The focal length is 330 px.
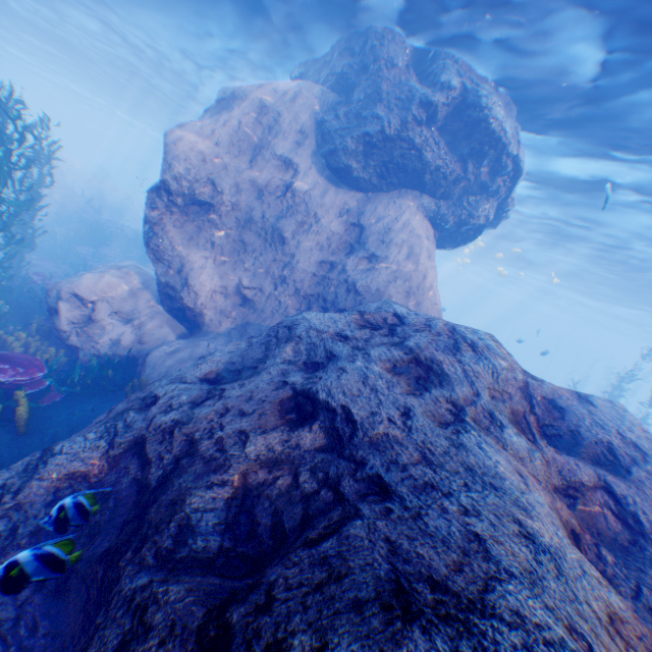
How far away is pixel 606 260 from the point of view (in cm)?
2175

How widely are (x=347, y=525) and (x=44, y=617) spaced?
362cm

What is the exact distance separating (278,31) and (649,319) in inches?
1683

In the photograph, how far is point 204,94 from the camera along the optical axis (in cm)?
2223

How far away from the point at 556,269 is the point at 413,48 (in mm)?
26753

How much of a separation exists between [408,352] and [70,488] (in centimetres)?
509

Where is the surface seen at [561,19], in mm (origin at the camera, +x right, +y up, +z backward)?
(5378, 6981, -7434)

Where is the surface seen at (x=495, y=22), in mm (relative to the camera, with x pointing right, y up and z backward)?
(4256, 7605, -8180)

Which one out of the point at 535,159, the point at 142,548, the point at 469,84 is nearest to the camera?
the point at 142,548

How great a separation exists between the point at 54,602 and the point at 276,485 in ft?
9.25

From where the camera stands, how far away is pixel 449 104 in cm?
938

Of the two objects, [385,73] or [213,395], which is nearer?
[213,395]

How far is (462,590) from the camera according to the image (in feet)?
6.99

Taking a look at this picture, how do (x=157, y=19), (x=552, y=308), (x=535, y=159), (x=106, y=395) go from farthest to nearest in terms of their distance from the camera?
(x=552, y=308) → (x=157, y=19) → (x=535, y=159) → (x=106, y=395)

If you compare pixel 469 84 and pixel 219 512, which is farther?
pixel 469 84

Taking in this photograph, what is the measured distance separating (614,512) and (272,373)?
5.00m

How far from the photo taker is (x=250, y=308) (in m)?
9.62

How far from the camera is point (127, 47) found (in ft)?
64.5

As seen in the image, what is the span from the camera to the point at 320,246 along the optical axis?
32.5ft

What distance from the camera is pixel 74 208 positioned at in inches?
856

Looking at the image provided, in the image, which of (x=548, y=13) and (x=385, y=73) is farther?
(x=385, y=73)

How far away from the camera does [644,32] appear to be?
274 inches

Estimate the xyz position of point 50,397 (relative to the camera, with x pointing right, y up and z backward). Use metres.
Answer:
(-5.67, -1.48, -6.71)
